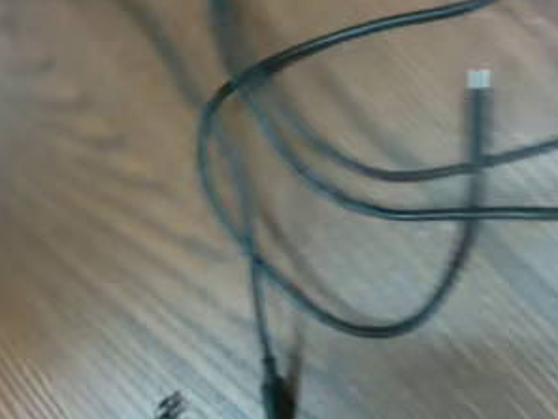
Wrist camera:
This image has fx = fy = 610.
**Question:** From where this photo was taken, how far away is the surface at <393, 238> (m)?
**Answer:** 0.263

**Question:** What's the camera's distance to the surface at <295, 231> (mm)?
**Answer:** 277

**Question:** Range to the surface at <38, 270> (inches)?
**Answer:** 12.6

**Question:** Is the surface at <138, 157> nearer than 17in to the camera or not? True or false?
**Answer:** true

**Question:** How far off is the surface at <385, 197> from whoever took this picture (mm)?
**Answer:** 265

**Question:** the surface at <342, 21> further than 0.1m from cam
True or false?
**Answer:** true

